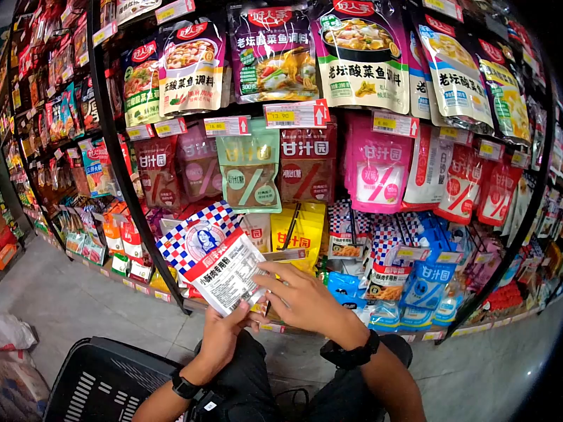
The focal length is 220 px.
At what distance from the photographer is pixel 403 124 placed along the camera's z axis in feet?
1.104

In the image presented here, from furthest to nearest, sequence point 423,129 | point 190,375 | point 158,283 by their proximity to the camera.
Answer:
1. point 158,283
2. point 423,129
3. point 190,375

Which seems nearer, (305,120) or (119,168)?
(305,120)

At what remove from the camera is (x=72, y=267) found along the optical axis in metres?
0.933

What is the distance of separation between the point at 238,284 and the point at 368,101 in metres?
0.369

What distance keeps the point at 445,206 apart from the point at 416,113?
296mm

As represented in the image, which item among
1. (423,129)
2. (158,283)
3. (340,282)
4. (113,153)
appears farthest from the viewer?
(158,283)

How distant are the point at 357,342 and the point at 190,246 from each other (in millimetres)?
300

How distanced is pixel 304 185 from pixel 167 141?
38.6 cm

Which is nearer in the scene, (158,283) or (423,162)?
(423,162)

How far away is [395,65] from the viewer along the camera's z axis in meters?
0.285

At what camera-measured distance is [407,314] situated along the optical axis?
2.067 feet

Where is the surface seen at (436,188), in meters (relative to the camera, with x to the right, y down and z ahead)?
(0.397, -0.056, 0.445)

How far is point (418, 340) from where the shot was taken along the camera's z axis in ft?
2.026

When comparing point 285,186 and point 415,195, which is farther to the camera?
point 285,186

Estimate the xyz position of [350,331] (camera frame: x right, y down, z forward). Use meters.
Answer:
(0.110, 0.181, 0.281)

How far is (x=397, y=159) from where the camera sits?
1.467 ft

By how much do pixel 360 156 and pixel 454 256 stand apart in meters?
0.407

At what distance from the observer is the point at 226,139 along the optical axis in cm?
50.1

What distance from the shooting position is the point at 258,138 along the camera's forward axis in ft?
1.667

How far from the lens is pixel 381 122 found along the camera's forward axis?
1.137 feet

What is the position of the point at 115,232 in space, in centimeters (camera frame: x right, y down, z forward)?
(-71.5, 9.3, 73.4)

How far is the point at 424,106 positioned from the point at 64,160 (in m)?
1.383
